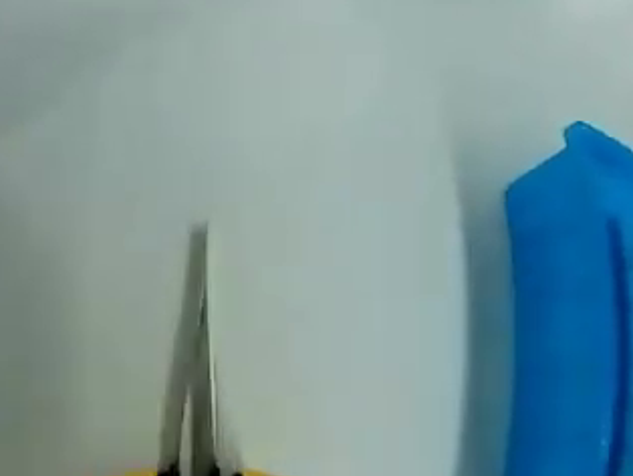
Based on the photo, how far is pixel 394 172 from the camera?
168 millimetres

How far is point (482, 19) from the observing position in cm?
22.9

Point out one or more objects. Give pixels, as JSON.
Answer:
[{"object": "blue plastic box", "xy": [597, 355]}]

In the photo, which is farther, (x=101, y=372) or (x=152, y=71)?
(x=152, y=71)

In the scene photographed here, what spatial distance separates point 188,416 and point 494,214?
0.495 ft

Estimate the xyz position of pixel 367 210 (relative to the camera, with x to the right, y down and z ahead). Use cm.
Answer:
(2.0, -1.0, 15.9)

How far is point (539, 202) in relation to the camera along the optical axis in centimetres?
16.7

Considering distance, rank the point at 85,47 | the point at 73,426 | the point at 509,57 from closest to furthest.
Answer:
the point at 73,426
the point at 85,47
the point at 509,57

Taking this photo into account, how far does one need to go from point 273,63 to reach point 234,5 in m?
0.037

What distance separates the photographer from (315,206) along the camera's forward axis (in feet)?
0.499

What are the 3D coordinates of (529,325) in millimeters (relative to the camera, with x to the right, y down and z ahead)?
(95, 35, 167)

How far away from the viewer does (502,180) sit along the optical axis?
190 millimetres

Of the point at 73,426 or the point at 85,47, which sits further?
the point at 85,47

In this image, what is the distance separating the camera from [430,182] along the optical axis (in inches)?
6.83

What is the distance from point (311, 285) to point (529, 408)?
0.365 feet

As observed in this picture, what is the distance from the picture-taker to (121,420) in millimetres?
112

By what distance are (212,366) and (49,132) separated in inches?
3.97

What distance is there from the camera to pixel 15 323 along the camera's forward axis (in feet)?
0.351
